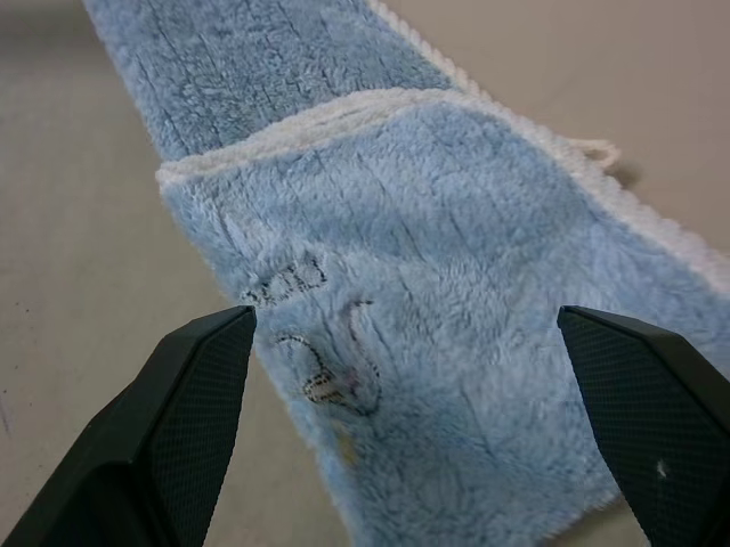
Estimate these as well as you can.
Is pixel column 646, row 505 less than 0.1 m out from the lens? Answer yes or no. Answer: yes
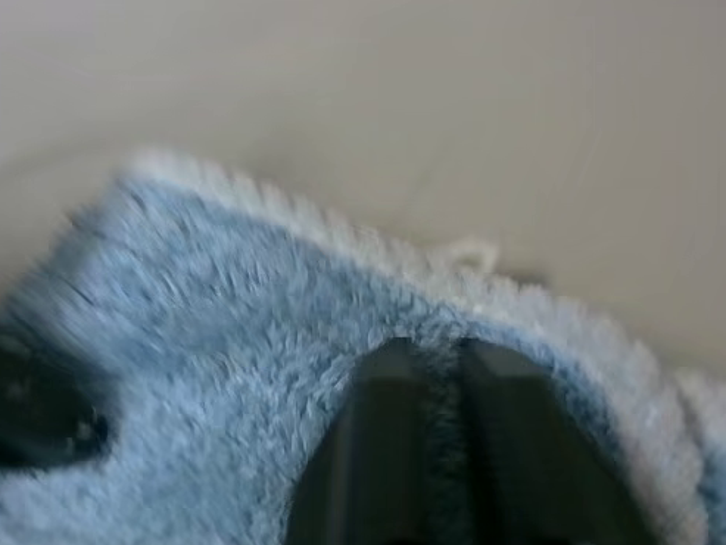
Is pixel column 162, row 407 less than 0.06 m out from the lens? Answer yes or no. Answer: no
